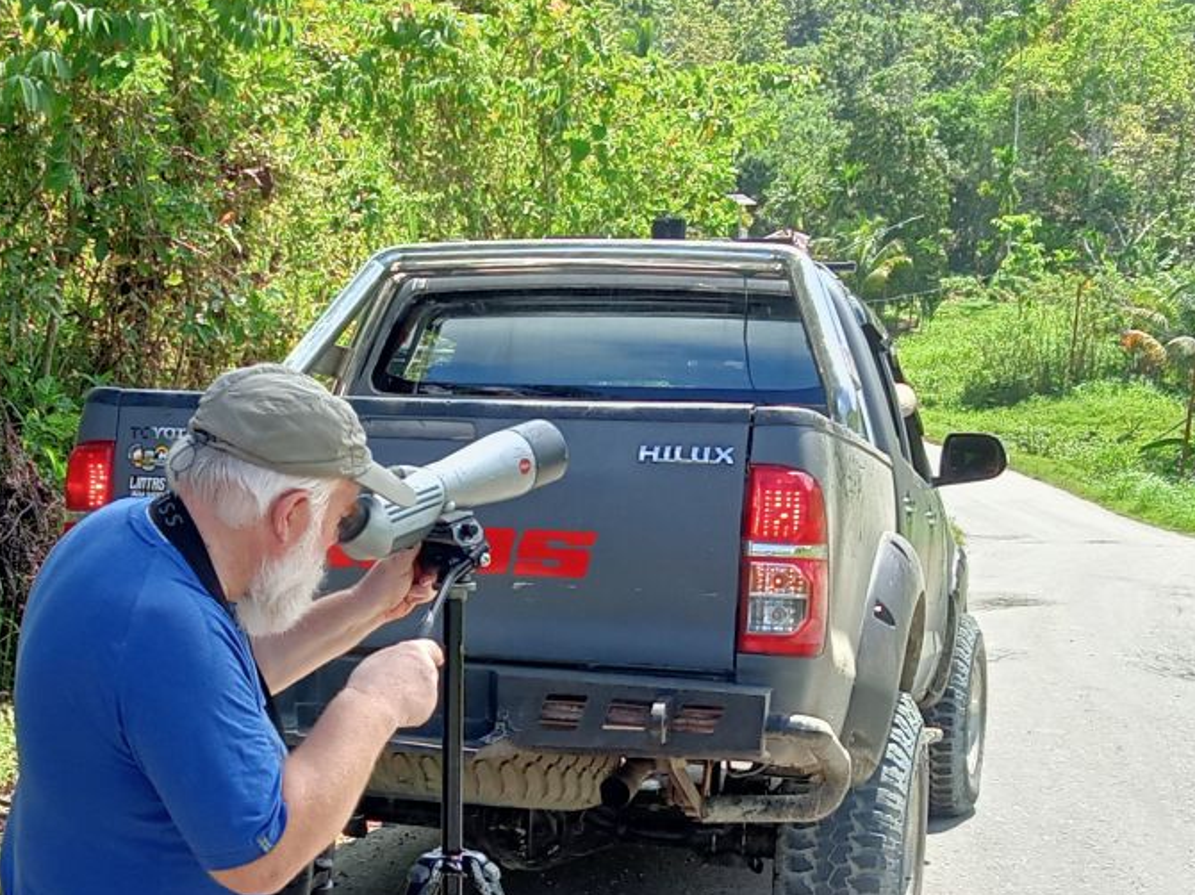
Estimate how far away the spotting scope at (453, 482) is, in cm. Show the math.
Edge pixels: (339, 542), (564, 437)
True size ≈ 37.9 cm
Size in the image = sqrt((564 - 339)^2 + (542 - 437)^2) = 248 px
Focal length ≈ 1770 px
Depth = focal length * true size / size in the image = 1770 * 37.9 / 248 = 270.5 cm
